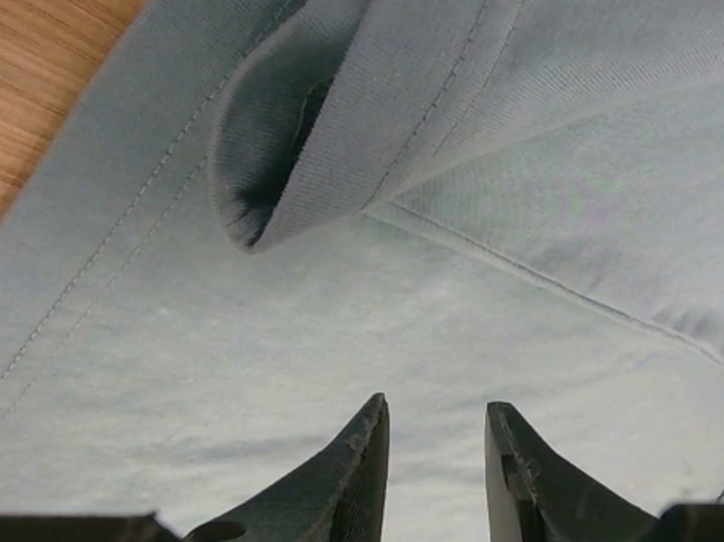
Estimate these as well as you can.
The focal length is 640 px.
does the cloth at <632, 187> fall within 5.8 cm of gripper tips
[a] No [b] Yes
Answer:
[a] No
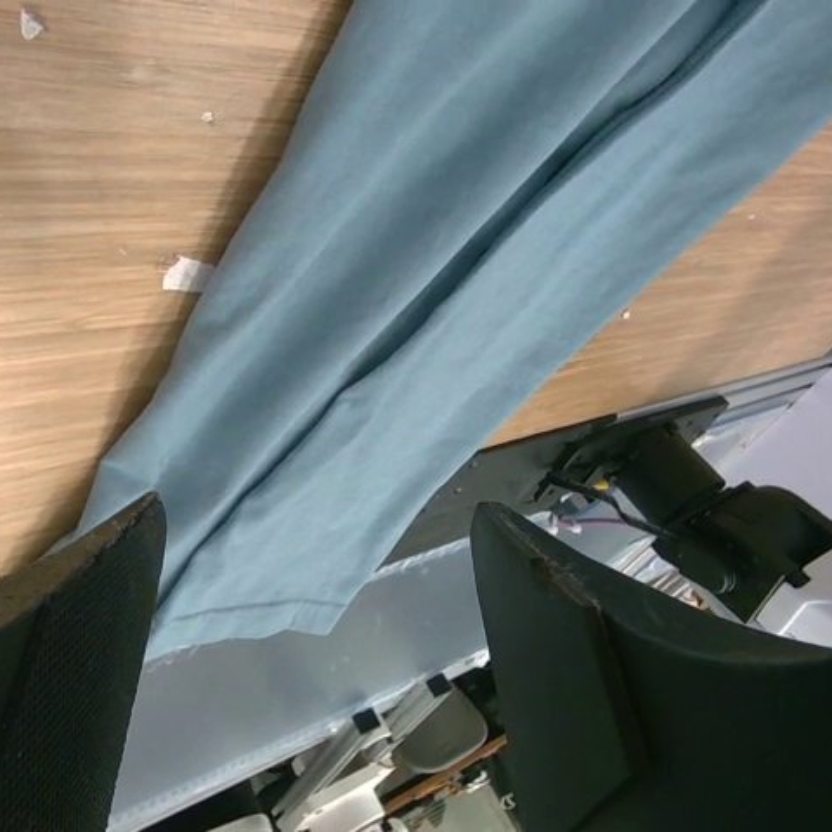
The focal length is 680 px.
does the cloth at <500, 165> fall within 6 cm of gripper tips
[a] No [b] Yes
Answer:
[a] No
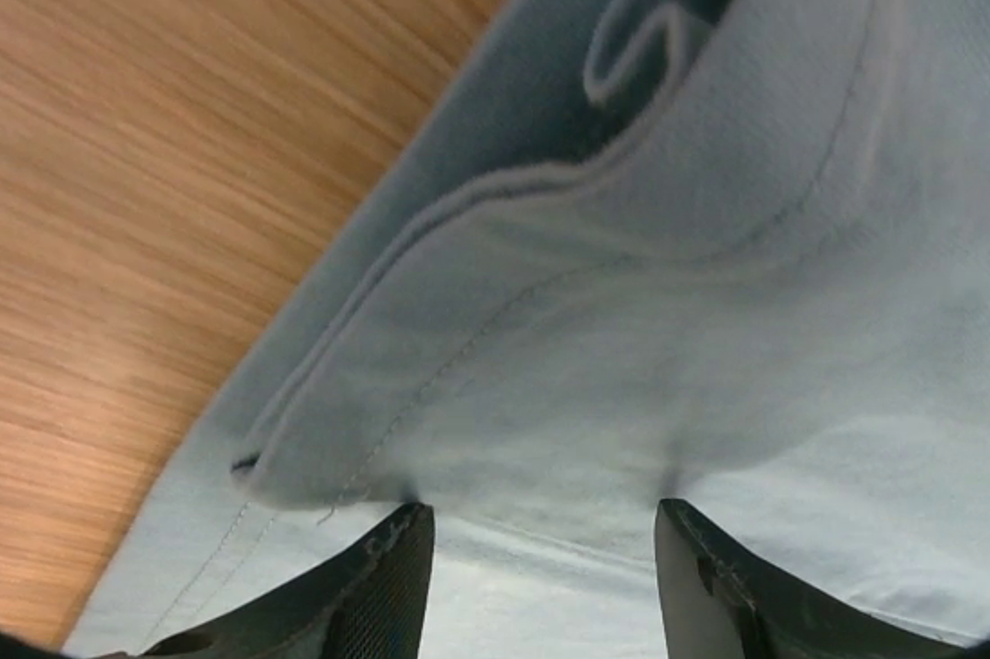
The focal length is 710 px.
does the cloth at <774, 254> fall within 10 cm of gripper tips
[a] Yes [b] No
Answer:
[a] Yes
